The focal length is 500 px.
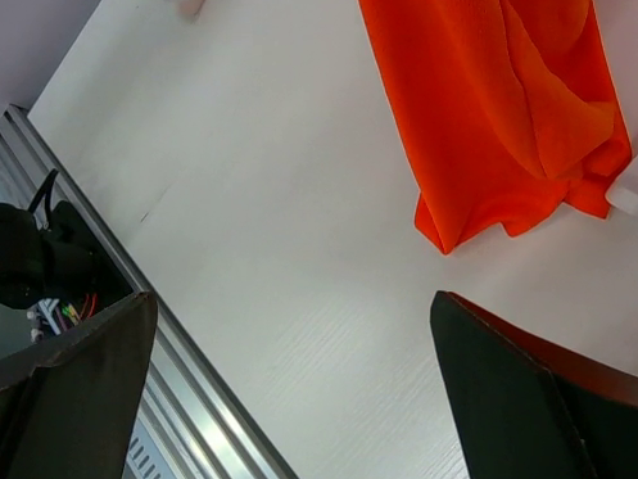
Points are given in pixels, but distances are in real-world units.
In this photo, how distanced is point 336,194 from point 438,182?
15.0cm

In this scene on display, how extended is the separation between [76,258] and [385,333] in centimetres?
33.5

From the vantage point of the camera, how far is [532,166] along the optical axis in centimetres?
25.5

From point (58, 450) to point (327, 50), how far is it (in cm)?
44.5

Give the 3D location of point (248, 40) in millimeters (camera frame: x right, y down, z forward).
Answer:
(-74, -207, 518)

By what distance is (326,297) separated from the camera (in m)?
0.433

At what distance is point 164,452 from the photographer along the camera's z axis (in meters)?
0.478

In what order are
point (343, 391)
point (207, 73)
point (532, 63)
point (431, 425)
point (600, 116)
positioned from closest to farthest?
point (532, 63) < point (600, 116) < point (431, 425) < point (343, 391) < point (207, 73)

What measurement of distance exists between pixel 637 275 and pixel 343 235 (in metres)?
0.215

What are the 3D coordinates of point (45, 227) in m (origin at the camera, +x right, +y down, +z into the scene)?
(-0.332, -0.014, 0.594)

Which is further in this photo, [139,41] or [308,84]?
[139,41]

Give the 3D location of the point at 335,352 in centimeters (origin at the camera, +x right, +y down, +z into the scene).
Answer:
(1.4, 9.4, 42.1)

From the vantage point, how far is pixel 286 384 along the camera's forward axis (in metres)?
0.435

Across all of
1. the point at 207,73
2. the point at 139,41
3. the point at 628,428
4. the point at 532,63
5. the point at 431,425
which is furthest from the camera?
the point at 139,41

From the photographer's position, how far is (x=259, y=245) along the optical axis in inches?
18.55

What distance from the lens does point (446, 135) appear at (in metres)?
0.268

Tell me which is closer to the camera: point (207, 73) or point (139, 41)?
point (207, 73)

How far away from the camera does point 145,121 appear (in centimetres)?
56.5

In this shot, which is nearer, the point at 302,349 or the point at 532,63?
the point at 532,63

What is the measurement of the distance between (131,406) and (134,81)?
0.540m

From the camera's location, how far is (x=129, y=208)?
0.553 meters

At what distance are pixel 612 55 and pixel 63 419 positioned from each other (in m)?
0.412

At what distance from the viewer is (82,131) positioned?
24.01 inches
